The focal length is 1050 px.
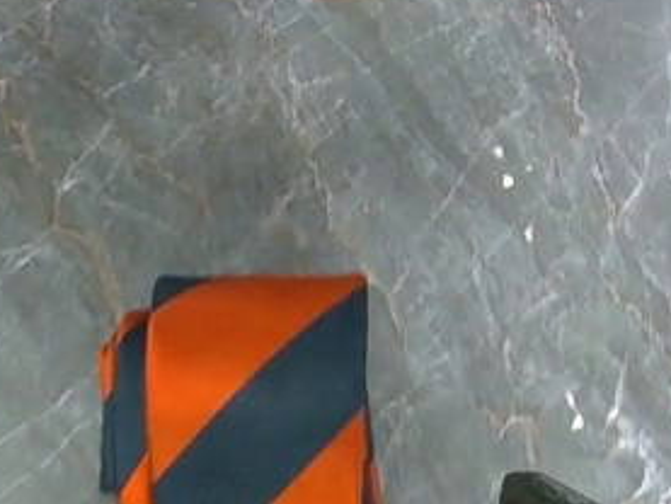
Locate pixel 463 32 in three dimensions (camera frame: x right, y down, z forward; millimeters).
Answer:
(29, -51, 260)

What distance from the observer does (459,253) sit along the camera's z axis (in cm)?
25.4

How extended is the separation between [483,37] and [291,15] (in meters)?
0.047

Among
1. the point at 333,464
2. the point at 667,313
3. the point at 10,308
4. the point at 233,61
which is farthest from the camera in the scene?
the point at 667,313

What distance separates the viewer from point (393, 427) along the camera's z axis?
0.245 meters

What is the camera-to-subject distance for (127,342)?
0.671 feet

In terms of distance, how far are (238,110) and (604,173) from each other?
3.60 inches

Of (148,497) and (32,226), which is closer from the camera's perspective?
(148,497)

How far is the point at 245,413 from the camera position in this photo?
0.623 feet

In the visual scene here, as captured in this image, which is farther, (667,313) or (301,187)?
(667,313)

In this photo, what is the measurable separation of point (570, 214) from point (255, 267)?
0.079 meters

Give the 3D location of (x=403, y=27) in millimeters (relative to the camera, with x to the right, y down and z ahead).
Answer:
(15, -52, 256)

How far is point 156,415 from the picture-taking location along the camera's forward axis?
191 mm

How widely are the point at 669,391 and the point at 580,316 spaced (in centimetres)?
3.0

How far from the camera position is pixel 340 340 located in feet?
0.641

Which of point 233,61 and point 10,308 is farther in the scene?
point 233,61

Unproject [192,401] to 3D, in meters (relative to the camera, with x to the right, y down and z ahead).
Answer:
(-0.026, 0.027, 0.190)

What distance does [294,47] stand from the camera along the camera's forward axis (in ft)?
0.812

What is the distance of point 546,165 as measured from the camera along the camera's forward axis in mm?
263

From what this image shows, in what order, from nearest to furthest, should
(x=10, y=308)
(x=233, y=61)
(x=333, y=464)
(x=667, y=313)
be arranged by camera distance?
(x=333, y=464), (x=10, y=308), (x=233, y=61), (x=667, y=313)

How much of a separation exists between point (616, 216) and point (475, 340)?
0.047 m

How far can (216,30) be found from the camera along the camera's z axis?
9.55 inches

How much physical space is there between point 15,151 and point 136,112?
1.11 inches
